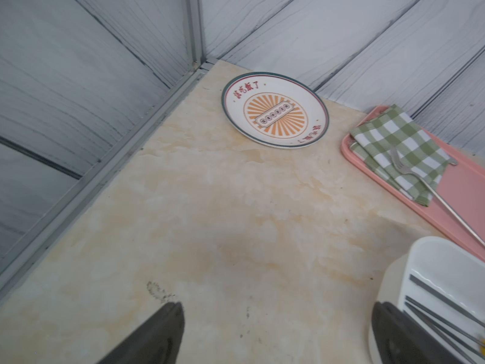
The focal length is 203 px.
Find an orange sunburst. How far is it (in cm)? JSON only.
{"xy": [276, 114], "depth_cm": 38.8}
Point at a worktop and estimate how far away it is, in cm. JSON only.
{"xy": [226, 240], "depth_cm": 25.2}
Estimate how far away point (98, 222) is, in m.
0.23
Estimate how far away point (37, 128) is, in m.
0.24
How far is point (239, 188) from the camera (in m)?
0.29
